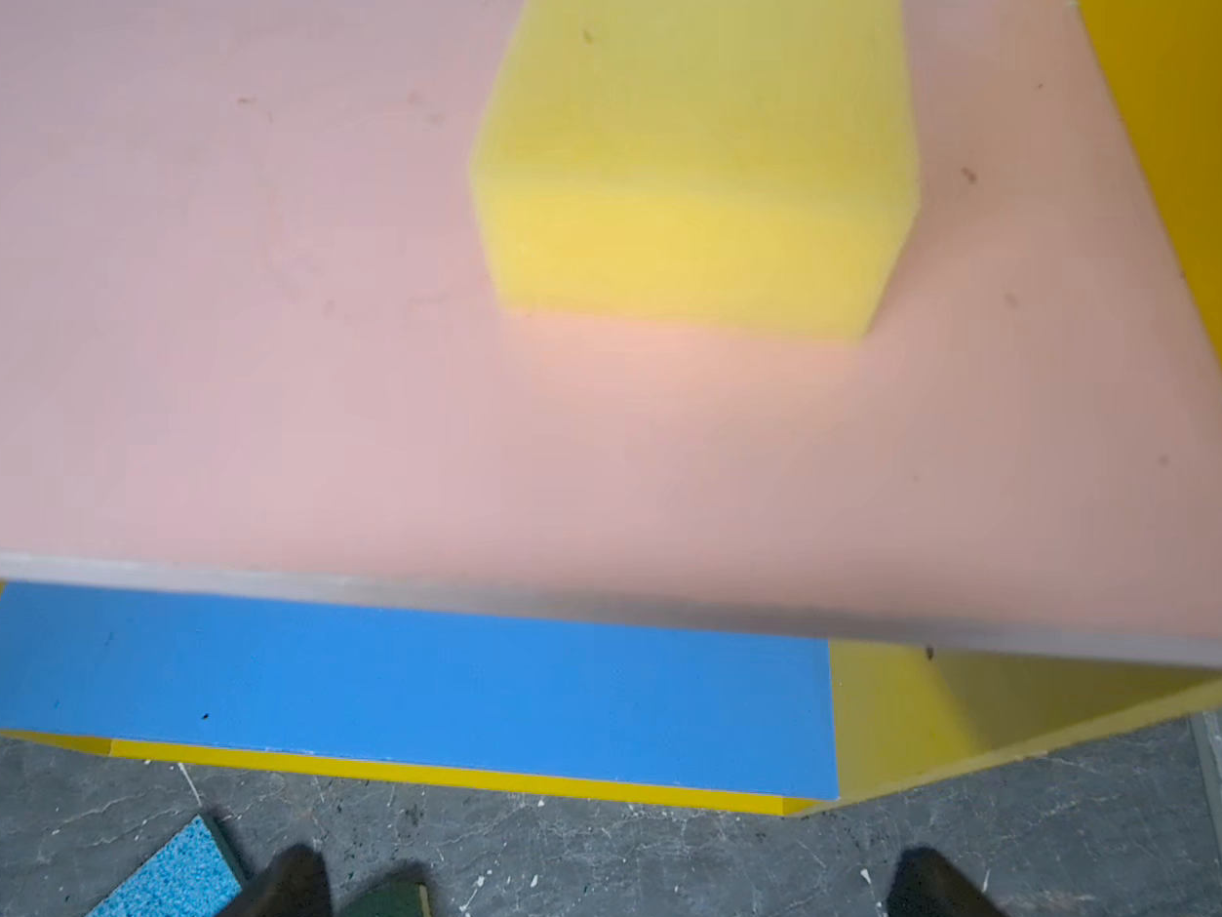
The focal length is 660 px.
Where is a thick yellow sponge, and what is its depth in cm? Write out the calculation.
Pixel: (698, 136)
Opposite edges: (483, 125), (913, 125)
Span in pixels = 913 − 483 = 430 px
True span ≈ 7.0 cm
Distance from the camera = focal length × true span / span in pixels = 660 × 7.0 / 430 = 10.7 cm
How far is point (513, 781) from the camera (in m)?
0.463
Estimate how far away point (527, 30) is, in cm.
11.6
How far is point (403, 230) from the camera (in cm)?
13.8
